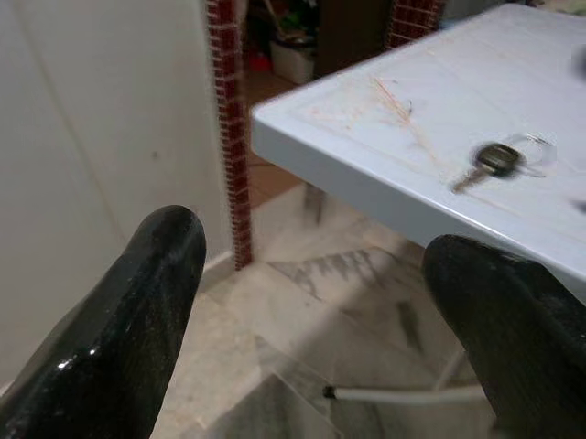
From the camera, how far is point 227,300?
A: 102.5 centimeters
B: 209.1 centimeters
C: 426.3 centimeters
A
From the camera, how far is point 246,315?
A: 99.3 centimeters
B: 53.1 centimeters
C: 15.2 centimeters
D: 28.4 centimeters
A
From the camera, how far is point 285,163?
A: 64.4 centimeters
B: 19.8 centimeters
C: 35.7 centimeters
C
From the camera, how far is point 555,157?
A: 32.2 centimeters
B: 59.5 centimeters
A
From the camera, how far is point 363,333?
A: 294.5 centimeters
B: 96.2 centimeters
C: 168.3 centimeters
B
